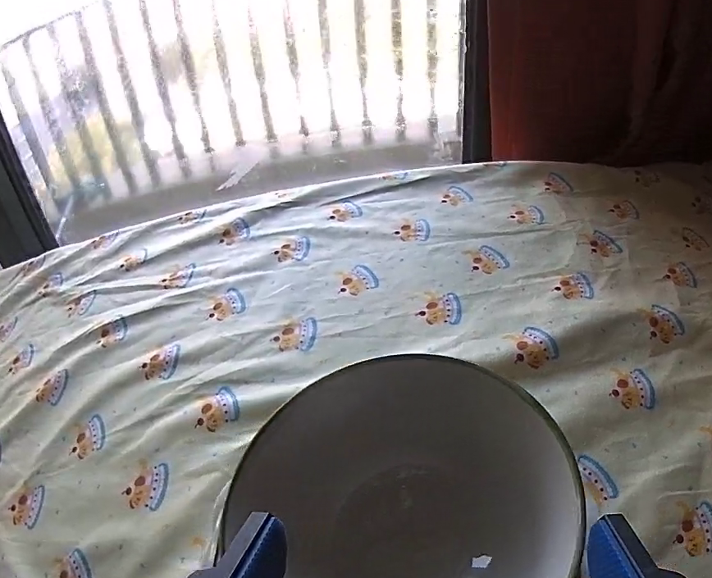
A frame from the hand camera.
Prompt: How much extra depth does pixel (206, 240) have over pixel (126, 314)? Answer in a sentence.
Response: My estimate is 0.075 m.

Prompt: If I'm looking through this camera, how far away is the bowl seen at (406, 534)? Answer in a sentence. Don't guess: give "N/A" if it isn't shown.
Response: Its depth is about 0.170 m.

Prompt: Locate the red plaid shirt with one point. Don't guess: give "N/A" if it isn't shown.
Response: N/A

